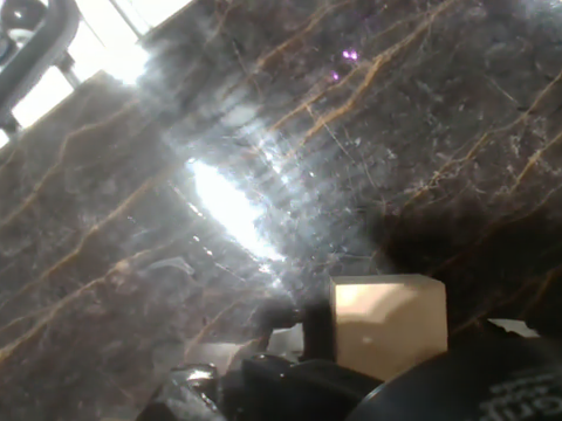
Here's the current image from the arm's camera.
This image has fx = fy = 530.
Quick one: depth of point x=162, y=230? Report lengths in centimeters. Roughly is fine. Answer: roughly 29 centimeters
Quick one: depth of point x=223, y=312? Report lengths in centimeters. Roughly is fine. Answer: roughly 29 centimeters
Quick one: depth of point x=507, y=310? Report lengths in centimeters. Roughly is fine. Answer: roughly 28 centimeters
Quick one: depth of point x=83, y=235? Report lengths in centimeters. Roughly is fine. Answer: roughly 29 centimeters
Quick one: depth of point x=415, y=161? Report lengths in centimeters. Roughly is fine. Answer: roughly 28 centimeters
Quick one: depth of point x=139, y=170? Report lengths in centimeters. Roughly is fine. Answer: roughly 29 centimeters
